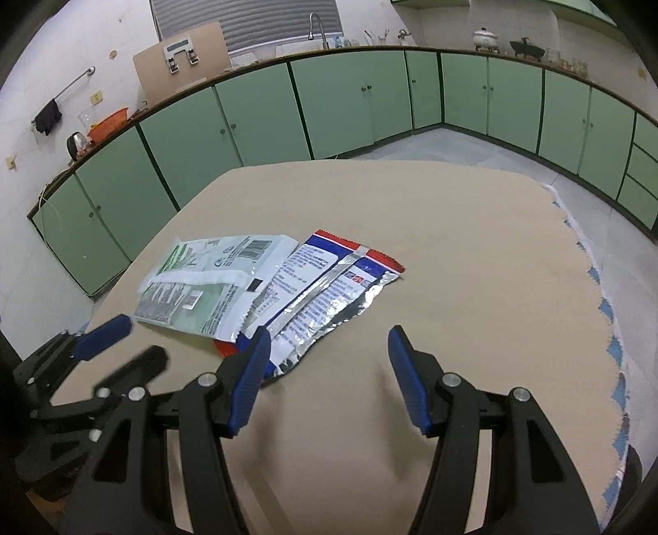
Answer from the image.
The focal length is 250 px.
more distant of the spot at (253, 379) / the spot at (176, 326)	the spot at (176, 326)
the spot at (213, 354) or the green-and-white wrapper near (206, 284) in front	the spot at (213, 354)
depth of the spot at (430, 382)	7.8cm
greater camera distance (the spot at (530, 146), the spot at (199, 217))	the spot at (530, 146)
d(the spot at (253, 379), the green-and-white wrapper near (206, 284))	13.7cm
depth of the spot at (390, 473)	9.8cm
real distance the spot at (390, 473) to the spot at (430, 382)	7.0cm
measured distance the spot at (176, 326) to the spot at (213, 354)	4.4cm
